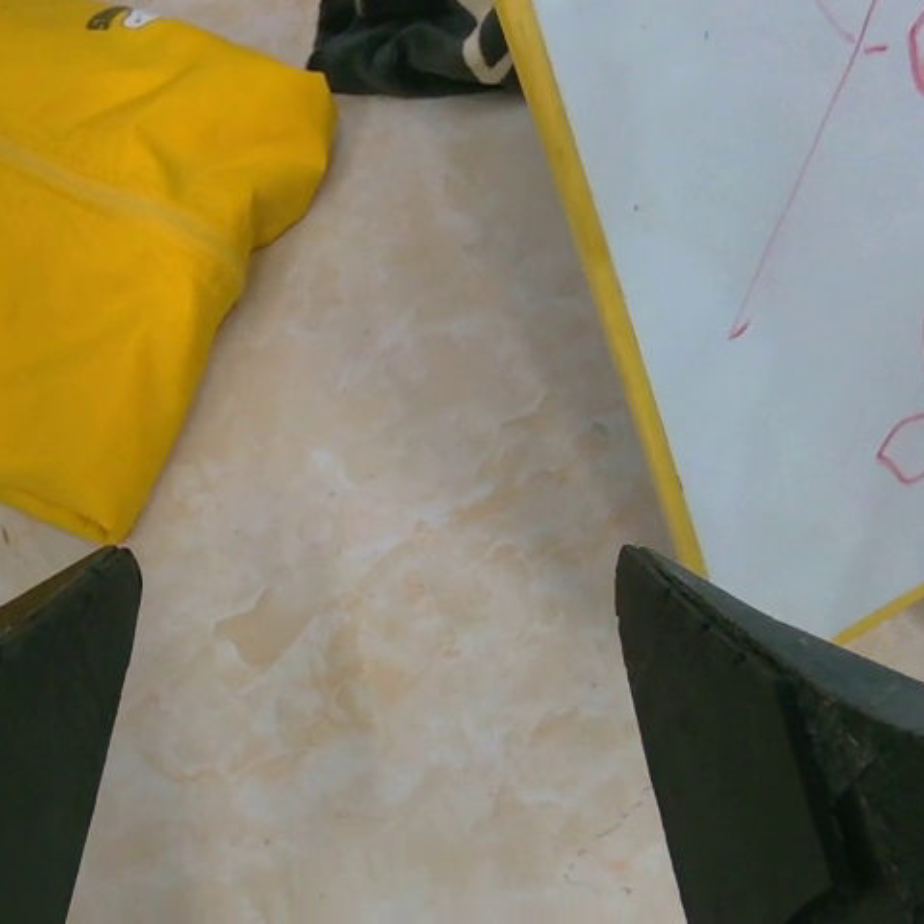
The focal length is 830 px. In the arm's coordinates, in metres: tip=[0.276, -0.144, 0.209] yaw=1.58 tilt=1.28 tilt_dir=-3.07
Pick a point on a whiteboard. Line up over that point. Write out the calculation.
Whiteboard: at (869, 174)
Spot straight below the gripper: (467, 703)
Error right in the picture ≈ 0.117 m
Error up in the picture ≈ 0.107 m
Picture right, in the arm's axes = (cos(yaw), sin(yaw)) = (cos(1.58), sin(1.58)) = (-0.009, 1.000)
Picture up, in the arm's axes = (-sin(yaw), cos(yaw)) = (-1.000, -0.009)
Move = error right * picture right + error up * picture up = 0.117 * (-0.009, 1.000) + 0.107 * (-1.000, -0.009) = (-0.108, 0.116) m
New position = tip + move = (0.276, -0.144) + (-0.108, 0.116) = (0.168, -0.028) m
Distance to move = sqrt((-0.108)^2 + 0.116^2) = 0.158 m
Lined up before the move (within 0.02 m)? 0.158 >= 0.02, so no
